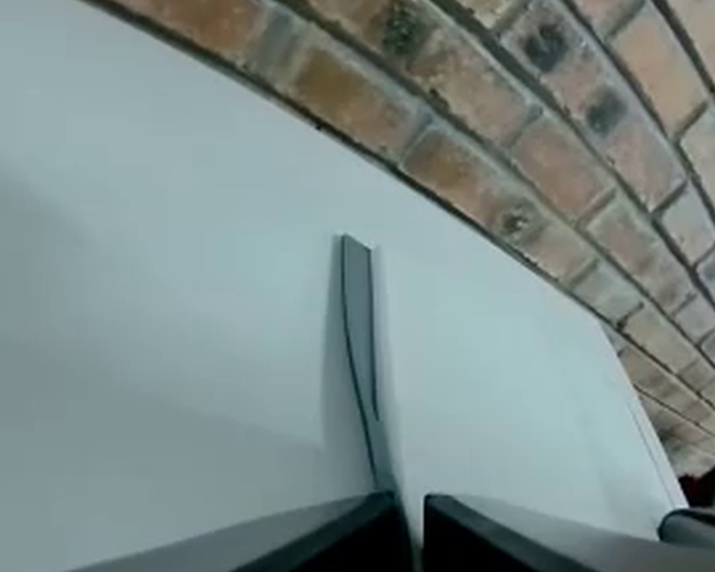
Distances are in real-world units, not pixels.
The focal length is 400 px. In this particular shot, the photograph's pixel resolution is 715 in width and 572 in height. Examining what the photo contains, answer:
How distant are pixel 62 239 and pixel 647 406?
0.838m

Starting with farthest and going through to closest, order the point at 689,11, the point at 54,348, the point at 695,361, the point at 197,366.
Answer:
the point at 695,361
the point at 689,11
the point at 197,366
the point at 54,348

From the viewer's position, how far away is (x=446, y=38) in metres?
0.248

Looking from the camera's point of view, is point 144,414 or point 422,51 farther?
point 422,51

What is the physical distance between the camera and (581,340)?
13.64 inches

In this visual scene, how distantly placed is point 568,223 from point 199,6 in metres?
0.349

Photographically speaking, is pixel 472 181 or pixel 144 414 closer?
pixel 144 414

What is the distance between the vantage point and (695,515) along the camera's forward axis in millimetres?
184

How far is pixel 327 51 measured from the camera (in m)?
0.255

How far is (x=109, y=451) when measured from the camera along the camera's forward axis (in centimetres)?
8.3

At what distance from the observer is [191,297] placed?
0.128 m

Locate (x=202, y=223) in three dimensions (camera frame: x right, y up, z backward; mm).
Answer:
(-61, 25, -154)

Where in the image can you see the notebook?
(356, 350)

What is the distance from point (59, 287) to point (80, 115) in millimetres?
96

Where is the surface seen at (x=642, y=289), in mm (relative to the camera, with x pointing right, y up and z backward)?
(340, -2, -412)

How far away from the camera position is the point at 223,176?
0.602 ft

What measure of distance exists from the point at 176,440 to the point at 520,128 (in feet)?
1.009

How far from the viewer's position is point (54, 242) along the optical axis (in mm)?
110
